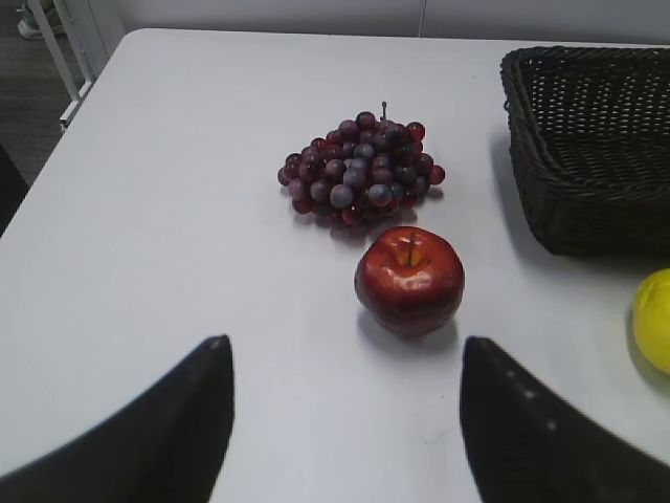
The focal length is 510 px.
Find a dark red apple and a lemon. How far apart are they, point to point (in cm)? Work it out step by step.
Dark red apple: at (409, 279), depth ≈ 31.5 cm
Lemon: at (653, 318), depth ≈ 33.4 cm
Gap in the image plane ≈ 16.1 cm
Depth gap = 33.4 − 31.5 = 1.9 cm
Distance = √(gap in the image plane² + depth gap²) = √(16.1² + 1.9²) = 16.2 cm
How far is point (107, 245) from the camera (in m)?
0.431
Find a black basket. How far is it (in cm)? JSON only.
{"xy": [544, 168], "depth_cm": 35.5}
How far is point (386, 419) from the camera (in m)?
0.333
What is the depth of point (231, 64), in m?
0.618
